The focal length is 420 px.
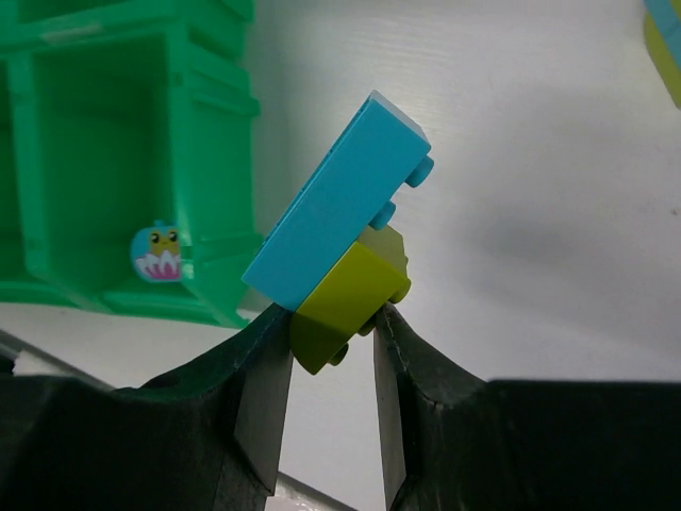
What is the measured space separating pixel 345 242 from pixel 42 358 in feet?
1.330

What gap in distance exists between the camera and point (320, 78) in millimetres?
268

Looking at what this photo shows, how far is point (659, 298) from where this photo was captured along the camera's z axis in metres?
0.220

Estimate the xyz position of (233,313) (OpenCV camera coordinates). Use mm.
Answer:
(-73, 38, 263)

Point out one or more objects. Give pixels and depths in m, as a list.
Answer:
- yellow-green brick [346,303]: 0.128 m
- blue brick [335,218]: 0.119 m

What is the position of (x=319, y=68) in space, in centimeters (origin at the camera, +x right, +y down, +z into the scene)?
(-1.9, -11.9, 26.8)

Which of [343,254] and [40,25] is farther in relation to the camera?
[40,25]

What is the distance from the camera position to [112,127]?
0.957 ft

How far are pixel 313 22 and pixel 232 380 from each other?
0.839ft

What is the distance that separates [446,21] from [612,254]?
161 mm

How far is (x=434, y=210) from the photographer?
10.00 inches

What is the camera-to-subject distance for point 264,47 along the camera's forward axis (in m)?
0.278

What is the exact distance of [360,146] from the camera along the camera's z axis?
111 mm

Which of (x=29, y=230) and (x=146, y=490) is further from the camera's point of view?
(x=29, y=230)

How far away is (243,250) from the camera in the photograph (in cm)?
26.9

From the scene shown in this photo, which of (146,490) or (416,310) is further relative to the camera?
(416,310)

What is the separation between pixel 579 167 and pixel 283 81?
18.9 centimetres

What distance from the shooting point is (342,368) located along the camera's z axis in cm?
8.3
